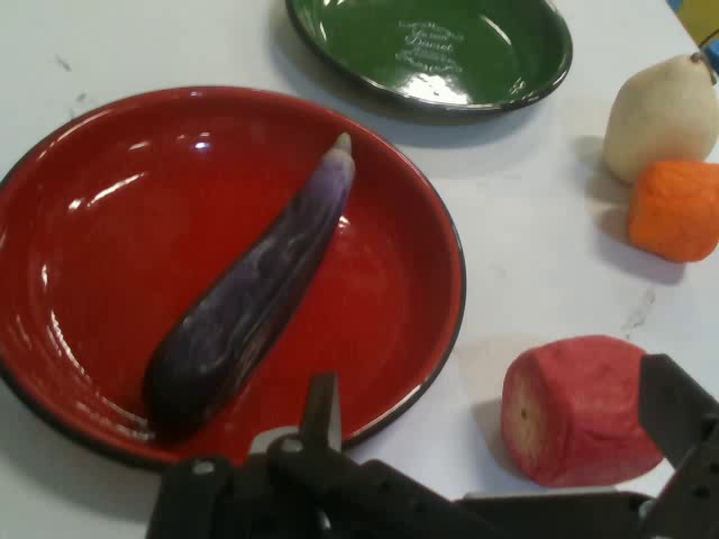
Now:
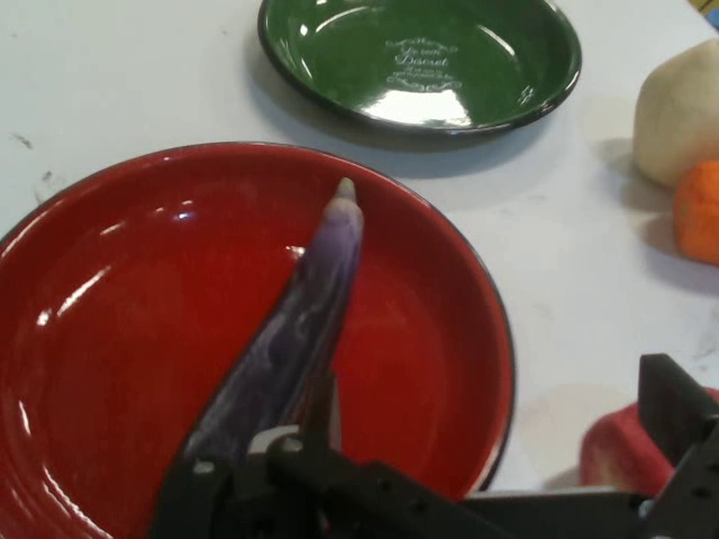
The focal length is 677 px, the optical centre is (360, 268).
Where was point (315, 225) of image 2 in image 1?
[312, 168]
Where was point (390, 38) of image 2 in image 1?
[403, 19]
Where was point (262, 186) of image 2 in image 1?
[270, 130]
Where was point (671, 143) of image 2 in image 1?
[634, 143]
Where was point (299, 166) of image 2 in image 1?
[305, 117]
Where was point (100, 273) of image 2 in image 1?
[121, 183]
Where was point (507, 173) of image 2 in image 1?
[489, 152]
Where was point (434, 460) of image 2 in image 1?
[384, 374]
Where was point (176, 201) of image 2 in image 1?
[196, 132]
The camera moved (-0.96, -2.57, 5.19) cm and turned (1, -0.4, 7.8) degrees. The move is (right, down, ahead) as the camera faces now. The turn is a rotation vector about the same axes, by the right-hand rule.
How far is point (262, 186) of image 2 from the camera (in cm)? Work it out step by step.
Same point in image 1: (270, 130)
Lens distortion: small
With the camera's turn undone = (270, 130) rotated by (-1, 0.4, -7.8) degrees = (258, 155)
Shift in y = 155 - 186 = -31 px
Pixels from centre = 155 - 268 = -113 px
Depth = (focal length * move down - pixels from centre * move ahead) / shift = (677 * (-2.57) - (-113) * 5.19) / (-31) = (-1739.89 - (-586.47)) / (-31) = -1153.42 / (-31) = 37.2 cm
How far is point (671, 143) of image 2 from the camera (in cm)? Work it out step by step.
Same point in image 1: (634, 143)
Lens distortion: small
With the camera's turn undone = (634, 143) rotated by (-1, 0.4, -7.8) degrees = (620, 119)
Shift in x = 620 - 671 = -51 px
Pixels from centre = 620 - 360 = 260 px
Depth = (focal length * move right - pixels from centre * move ahead) / shift = (677 * (-0.96) - 260 * 5.19) / (-51) = (-649.92 - 1349.4) / (-51) = -1999.32 / (-51) = 39.2 cm
